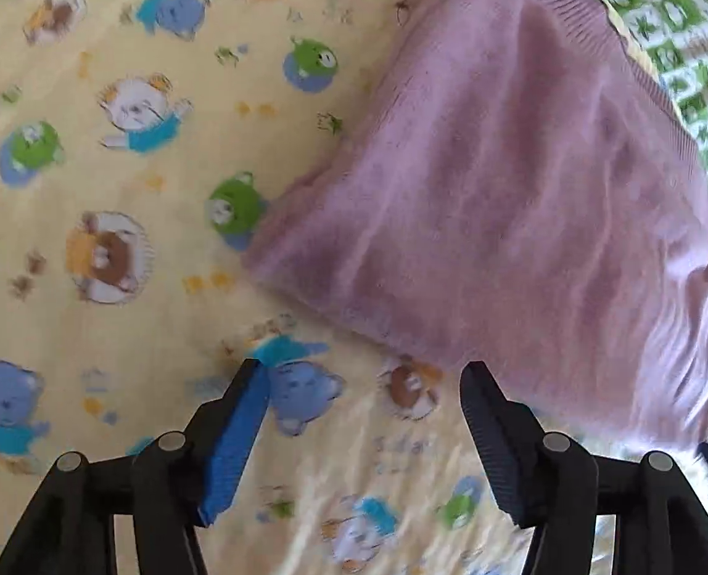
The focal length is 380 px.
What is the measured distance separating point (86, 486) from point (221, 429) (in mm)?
37

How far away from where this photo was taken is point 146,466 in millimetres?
66

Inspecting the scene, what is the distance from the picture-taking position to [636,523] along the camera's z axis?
2.12 inches

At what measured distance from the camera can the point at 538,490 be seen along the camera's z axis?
2.55 inches

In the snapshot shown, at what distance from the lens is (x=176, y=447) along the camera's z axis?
73 millimetres

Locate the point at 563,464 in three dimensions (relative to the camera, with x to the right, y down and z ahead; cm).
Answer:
(4.4, 3.9, 6.6)

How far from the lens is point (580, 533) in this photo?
48mm

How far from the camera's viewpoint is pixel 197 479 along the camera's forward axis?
69mm

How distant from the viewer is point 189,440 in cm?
7.7

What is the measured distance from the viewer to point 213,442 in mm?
78

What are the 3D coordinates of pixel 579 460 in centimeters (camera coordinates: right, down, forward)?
(4.9, 3.9, 6.7)

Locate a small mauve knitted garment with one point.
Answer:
[514,174]

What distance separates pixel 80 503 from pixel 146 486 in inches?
0.65

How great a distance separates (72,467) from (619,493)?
0.12 meters
